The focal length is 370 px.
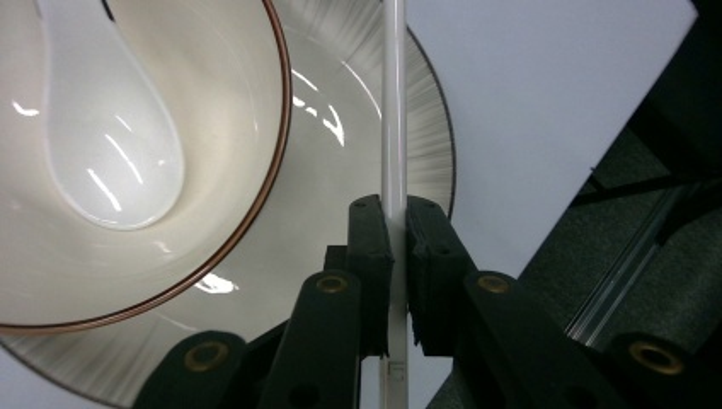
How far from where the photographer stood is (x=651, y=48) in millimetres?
211

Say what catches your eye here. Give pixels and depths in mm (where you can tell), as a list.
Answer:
- plate (375, 126)
- bowl (126, 256): 130 mm

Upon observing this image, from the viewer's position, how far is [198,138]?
141mm

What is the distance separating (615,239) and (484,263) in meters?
1.01

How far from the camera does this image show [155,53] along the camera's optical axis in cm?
13.5

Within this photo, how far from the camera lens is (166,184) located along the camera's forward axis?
0.13 m

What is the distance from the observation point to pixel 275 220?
16.0 centimetres

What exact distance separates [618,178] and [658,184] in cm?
32.9

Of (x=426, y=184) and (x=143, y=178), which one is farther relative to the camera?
(x=426, y=184)

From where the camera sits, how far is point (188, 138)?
0.459 feet

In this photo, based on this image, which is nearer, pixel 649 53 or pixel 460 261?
pixel 460 261

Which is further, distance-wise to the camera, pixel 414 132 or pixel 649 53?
pixel 649 53

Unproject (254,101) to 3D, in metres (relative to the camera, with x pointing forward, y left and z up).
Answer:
(0.131, 0.037, 0.037)

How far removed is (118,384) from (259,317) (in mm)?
52

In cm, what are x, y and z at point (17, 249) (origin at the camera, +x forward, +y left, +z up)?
(11.4, 10.6, -1.4)

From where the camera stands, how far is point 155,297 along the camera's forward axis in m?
0.09

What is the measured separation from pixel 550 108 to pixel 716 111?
487 millimetres

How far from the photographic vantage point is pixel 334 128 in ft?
0.54
